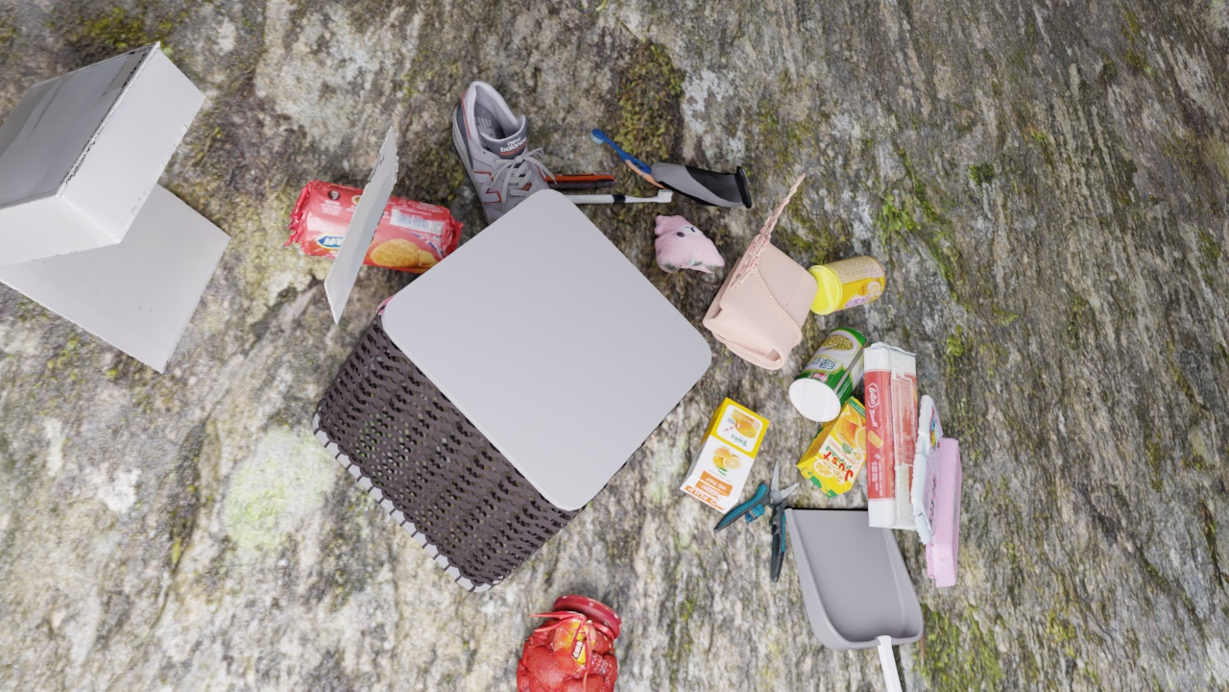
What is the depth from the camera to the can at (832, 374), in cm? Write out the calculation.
Opposite edges: (862, 334), (803, 416)
Physical span parallel to the image plane ~ 12.9 cm
Apparent span = sqrt((862 - 803)**2 + (416 - 334)**2) = 101 px
Focal length ~ 880 px
Depth = focal length * physical span / apparent span = 880 * 12.9 / 101 = 112.4 cm
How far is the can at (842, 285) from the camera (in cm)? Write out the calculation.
Opposite edges: (814, 296), (885, 281)
Physical span parallel to the image plane ~ 9.9 cm
Apparent span = sqrt((885 - 814)**2 + (296 - 281)**2) = 73 px
Depth = focal length * physical span / apparent span = 880 * 9.9 / 73 = 119.3 cm
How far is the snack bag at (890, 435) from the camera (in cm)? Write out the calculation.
Opposite edges: (890, 345), (890, 529)
Physical span parallel to the image plane ~ 22.6 cm
Apparent span = 529 - 345 = 184 px
Depth = focal length * physical span / apparent span = 880 * 22.6 / 184 = 108.1 cm
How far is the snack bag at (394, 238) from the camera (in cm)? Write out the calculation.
Opposite edges: (290, 213), (458, 245)
Physical span parallel to the image plane ~ 17.9 cm
Apparent span = sqrt((458 - 290)**2 + (245 - 213)**2) = 171 px
Depth = focal length * physical span / apparent span = 880 * 17.9 / 171 = 92.1 cm
